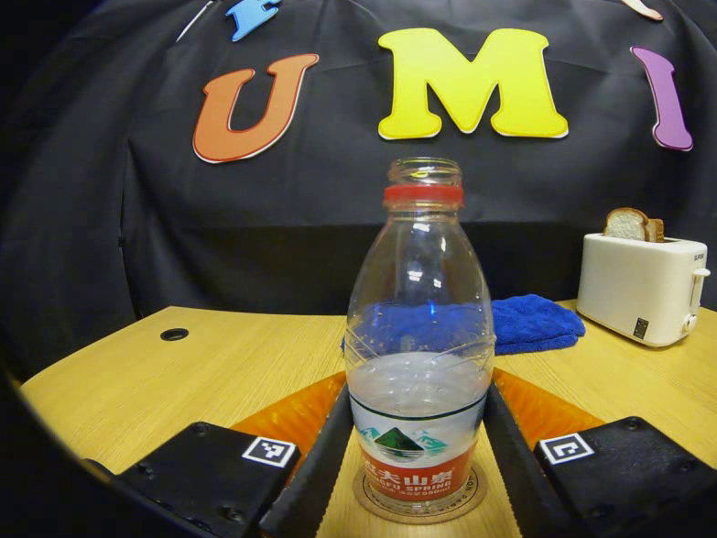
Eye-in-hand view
**Question:** Depth reading at the surface at (480, 344), in mm? No need to be exact.
**Answer:** roughly 94 millimeters

**Question:** How far away from the viewer does the surface at (342, 292) sit, in mm? No need to be exact.
**Answer:** roughly 521 millimeters

**Question:** how far between the surface at (342, 292) and the surface at (213, 414)
(Unit: mm) No need to be exact.
**Answer:** roughly 336 millimeters

**Question:** Which would the camera see as farther away: the surface at (609, 149) or the surface at (213, 414)?
**Answer:** the surface at (609, 149)

**Question:** Say the depth of the surface at (314, 114). (Unit: mm) No need to be exact.
**Answer:** roughly 475 millimeters

**Question:** depth from camera for the surface at (262, 258)
(Unit: mm) No need to be exact.
**Answer:** roughly 535 millimeters

**Question:** What's the distance from my viewpoint to the surface at (233, 240), in mm? No need to be exact.
**Answer:** roughly 538 millimeters

